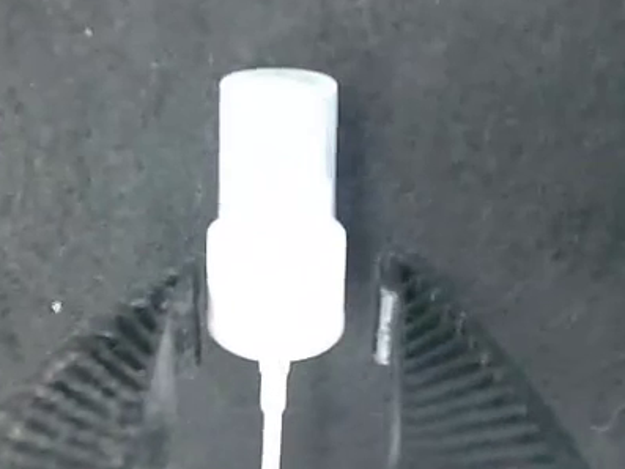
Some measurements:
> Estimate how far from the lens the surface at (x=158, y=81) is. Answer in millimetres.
~115 mm
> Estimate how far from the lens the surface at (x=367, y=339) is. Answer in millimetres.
~140 mm
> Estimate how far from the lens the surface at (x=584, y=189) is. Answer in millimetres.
~126 mm
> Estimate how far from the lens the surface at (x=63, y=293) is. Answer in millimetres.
~133 mm
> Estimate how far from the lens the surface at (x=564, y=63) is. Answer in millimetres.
~116 mm
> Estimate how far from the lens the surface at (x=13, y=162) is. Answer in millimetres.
~121 mm
